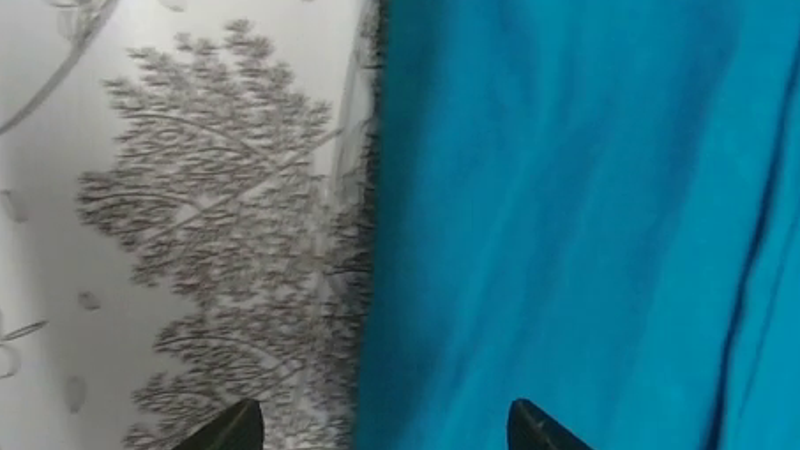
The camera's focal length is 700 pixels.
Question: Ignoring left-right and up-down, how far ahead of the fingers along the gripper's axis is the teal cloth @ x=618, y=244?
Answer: 1.9 in

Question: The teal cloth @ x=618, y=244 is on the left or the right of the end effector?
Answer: Right

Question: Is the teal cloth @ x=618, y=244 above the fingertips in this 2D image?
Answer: Yes

